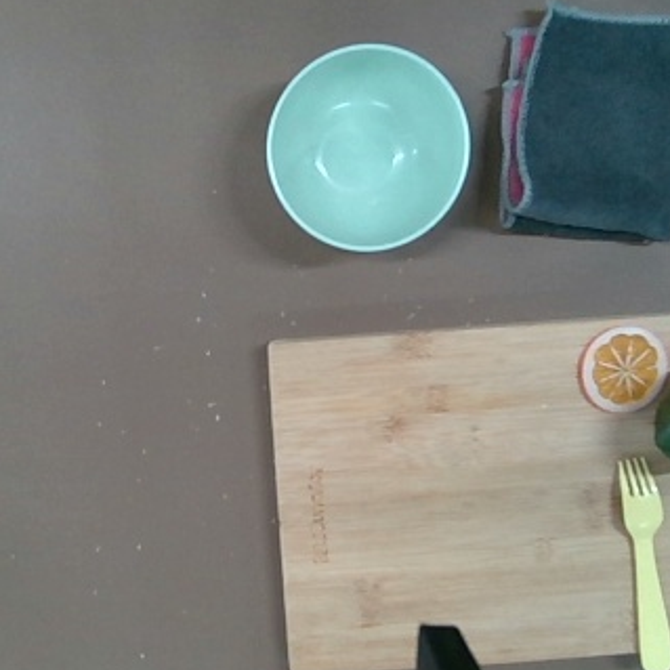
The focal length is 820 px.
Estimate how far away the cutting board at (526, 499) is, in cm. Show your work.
Physical size: about 23.6 cm
Opposite edges: (514, 325), (538, 659)
Size in the image = sqrt((538 - 514)^2 + (659 - 325)^2) = 335 px
Distance from the camera = focal length * physical size / size in the image = 820 * 23.6 / 335 = 57.8 cm
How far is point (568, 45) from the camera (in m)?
0.498
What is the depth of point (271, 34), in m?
0.516
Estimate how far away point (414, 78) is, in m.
0.480
